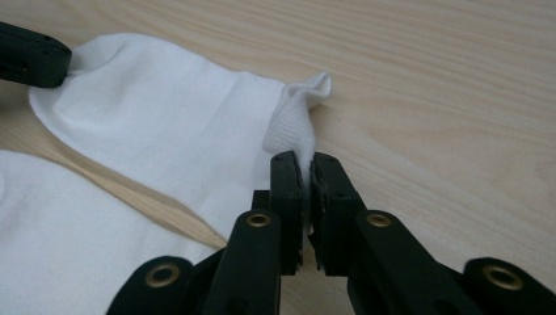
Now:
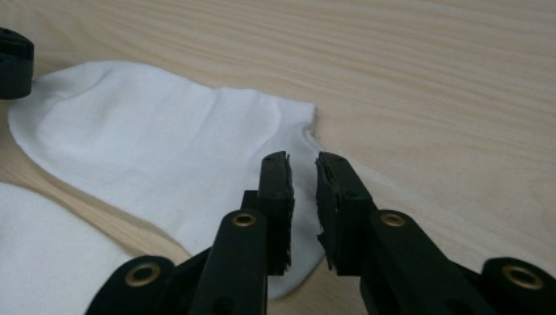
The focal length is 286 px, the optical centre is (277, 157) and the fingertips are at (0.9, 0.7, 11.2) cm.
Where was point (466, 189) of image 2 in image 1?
[479, 170]
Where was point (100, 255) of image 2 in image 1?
[127, 225]
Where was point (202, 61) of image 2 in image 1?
[220, 42]
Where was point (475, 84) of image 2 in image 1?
[487, 74]
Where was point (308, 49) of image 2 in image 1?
[326, 35]
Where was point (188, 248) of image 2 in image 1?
[211, 223]
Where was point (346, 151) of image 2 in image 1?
[365, 132]
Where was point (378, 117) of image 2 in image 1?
[395, 102]
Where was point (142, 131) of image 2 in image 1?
[161, 109]
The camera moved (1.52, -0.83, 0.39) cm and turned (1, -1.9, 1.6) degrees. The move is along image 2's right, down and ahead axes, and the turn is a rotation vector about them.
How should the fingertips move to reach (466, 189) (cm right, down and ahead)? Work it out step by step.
Match in image 1: (479, 170)
Lens distortion: small
With the camera's turn undone = (479, 170) rotated by (-1, 1.9, -1.6) degrees = (494, 169)
Shift in x = 494 - 466 = 28 px
Pixels from centre = 494 - 277 = 217 px
Depth = (focal length × move right - pixels from centre × move ahead) / shift = (286 × 1.52 - 217 × 0.39) / 28 = (434.72 - 84.63) / 28 = 350.09 / 28 = 12.5 cm
Right of the camera = (x - centre x) × depth / focal length = (466 - 277) × 12.5 / 286 = 8.3 cm
Down from the camera = (y - centre y) × depth / focal length = (189 - 157) × 12.5 / 286 = 1.4 cm
Offset = (right, down, depth) - fingertips = (8.3, 1.4, 12.5) - (0.9, 0.7, 11.2) = (7.4, 0.7, 1.3) cm
Would the fingertips close on that exact spot? no
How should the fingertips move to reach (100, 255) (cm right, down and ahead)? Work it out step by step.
Match in image 1: (127, 225)
Lens distortion: small
With the camera's turn undone = (127, 225) rotated by (-1, 1.9, -1.6) degrees = (140, 233)
Shift in x = 140 - 100 = 40 px
Pixels from centre = 140 - 277 = -137 px
Depth = (focal length × move right - pixels from centre × move ahead) / shift = (286 × 1.52 - (-137) × 0.39) / 40 = (434.72 - (-53.43)) / 40 = 488.15 / 40 = 12.2 cm
Right of the camera = (x - centre x) × depth / focal length = (100 - 277) × 12.2 / 286 = -7.6 cm
Down from the camera = (y - centre y) × depth / focal length = (255 - 157) × 12.2 / 286 = 4.2 cm
Offset = (right, down, depth) - fingertips = (-7.6, 4.2, 12.2) - (0.9, 0.7, 11.2) = (-8.5, 3.5, 1.0) cm
Would the fingertips close on that exact spot? no
